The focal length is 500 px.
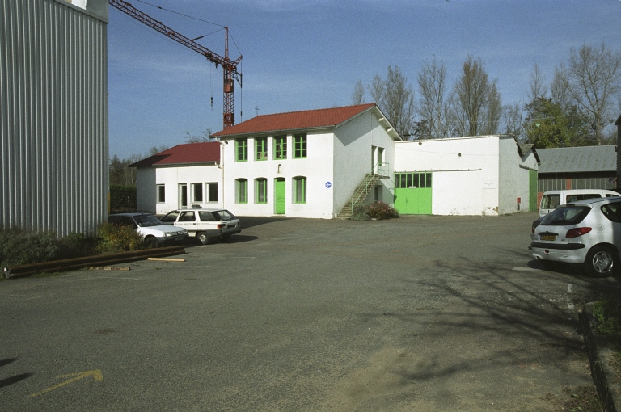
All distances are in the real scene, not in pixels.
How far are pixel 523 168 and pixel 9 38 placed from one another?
37965 mm

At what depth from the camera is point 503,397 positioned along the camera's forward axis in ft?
15.0

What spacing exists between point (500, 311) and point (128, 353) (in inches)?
215

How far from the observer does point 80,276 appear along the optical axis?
12.3 m

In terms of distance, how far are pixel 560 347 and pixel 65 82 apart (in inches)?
611

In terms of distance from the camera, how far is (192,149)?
43.1m

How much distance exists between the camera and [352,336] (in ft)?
21.4

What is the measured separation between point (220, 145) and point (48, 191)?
25.2 metres

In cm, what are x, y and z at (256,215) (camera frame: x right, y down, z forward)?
(-380, 66, 3522)

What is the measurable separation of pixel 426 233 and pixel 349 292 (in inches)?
537

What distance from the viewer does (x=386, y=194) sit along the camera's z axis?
38.5 meters

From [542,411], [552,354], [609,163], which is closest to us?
[542,411]

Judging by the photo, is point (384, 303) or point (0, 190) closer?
point (384, 303)

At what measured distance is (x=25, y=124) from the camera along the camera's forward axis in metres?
14.4

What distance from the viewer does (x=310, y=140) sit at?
32875 millimetres

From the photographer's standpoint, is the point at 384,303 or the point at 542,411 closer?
the point at 542,411

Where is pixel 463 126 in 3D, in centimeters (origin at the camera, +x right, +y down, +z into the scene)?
(1597, -830, 5194)

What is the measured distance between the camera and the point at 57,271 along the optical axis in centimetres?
1285

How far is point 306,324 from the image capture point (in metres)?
7.15

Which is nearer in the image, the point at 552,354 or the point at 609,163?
the point at 552,354

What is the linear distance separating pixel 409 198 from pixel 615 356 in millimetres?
33760

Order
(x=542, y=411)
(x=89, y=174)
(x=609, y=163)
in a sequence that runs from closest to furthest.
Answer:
(x=542, y=411), (x=89, y=174), (x=609, y=163)

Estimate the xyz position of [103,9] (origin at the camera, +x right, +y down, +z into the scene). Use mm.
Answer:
(-7133, -6798, 17203)
